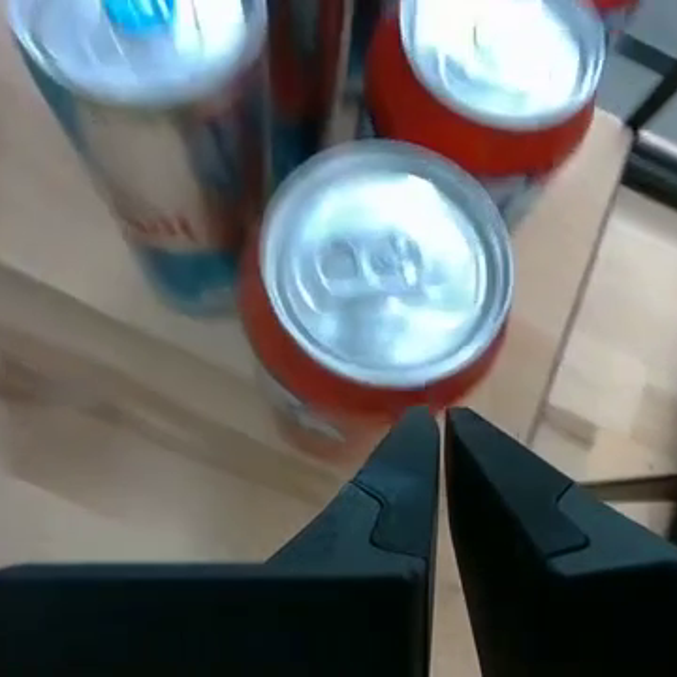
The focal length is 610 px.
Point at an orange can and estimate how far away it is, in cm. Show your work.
Location: (375, 271)
Endpoints: (256, 351), (499, 215)
Span in the image = sqrt((499 - 256)**2 + (351 - 215)**2) = 278 px
True span ~ 5.9 cm
Distance from the camera = focal length * true span / span in the image = 610 * 5.9 / 278 = 12.9 cm
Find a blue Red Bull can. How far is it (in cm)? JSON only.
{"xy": [145, 66], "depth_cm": 12.1}
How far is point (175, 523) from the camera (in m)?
0.262
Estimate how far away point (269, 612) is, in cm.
3.4
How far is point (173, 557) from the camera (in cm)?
25.8
